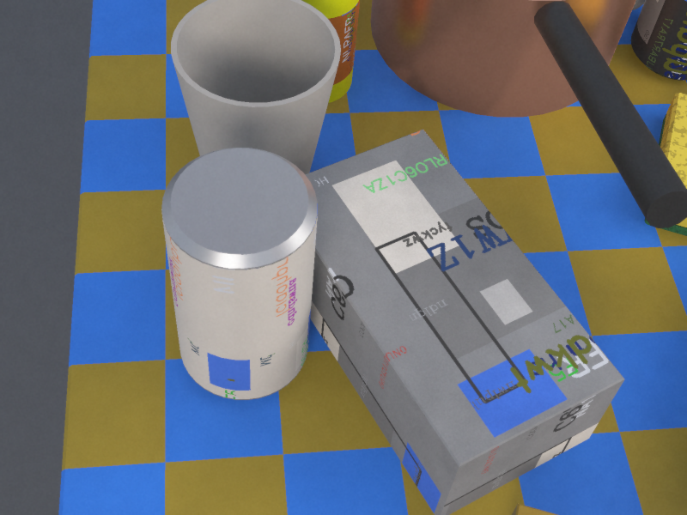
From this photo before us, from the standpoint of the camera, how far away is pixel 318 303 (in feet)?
1.66

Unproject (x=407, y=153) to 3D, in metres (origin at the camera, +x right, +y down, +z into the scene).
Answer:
(0.034, -0.055, 0.520)

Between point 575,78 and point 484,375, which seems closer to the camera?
point 484,375

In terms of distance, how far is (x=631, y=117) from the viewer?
472 millimetres

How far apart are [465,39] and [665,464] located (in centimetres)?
26.3

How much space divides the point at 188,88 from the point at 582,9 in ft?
0.75

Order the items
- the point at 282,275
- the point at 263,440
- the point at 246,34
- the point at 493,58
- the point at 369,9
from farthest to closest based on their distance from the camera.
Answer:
the point at 369,9 → the point at 493,58 → the point at 246,34 → the point at 263,440 → the point at 282,275

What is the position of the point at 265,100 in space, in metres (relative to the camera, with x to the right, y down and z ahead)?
(-0.046, -0.092, 0.585)

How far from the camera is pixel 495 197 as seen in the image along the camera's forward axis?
23.17 inches

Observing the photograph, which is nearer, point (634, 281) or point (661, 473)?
point (661, 473)

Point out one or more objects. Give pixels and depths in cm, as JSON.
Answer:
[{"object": "can", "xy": [241, 269], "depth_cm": 40.3}, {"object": "box", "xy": [447, 325], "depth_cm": 45.9}, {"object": "cup", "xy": [257, 70], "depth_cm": 57.0}]

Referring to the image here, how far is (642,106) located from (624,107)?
0.578 ft

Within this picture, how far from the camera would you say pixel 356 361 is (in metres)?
0.49

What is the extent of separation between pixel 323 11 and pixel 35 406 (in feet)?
3.22

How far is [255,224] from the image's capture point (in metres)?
0.41

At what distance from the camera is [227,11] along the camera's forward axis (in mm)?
537

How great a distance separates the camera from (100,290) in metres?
0.53

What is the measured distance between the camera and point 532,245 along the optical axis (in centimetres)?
56.9
